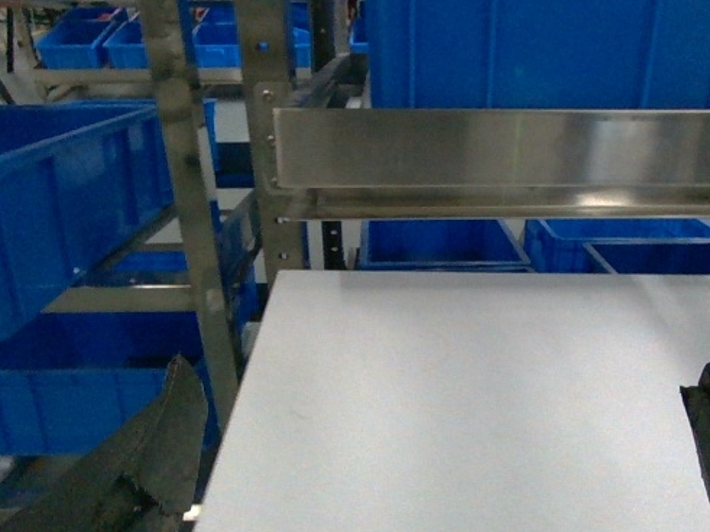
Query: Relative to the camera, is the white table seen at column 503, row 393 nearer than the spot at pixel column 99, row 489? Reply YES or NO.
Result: NO.
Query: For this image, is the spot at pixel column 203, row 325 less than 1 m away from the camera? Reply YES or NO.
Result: YES.
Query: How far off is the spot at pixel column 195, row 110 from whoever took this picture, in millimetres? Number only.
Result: 618
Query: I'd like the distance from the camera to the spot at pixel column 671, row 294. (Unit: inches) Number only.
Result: 22.2
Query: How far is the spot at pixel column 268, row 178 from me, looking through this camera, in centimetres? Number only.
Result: 66.8
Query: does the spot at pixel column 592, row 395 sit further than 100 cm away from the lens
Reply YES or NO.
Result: NO.
